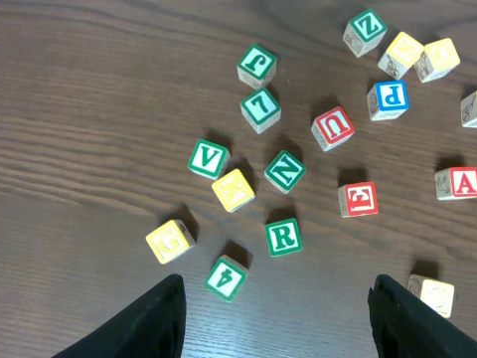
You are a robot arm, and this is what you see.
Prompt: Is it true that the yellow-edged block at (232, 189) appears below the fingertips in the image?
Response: no

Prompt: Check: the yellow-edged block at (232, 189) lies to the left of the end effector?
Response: yes

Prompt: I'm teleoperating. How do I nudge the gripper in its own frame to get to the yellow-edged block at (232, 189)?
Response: left by 4.0 cm, down by 6.9 cm, forward by 19.5 cm

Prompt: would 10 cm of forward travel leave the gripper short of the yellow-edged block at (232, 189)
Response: yes

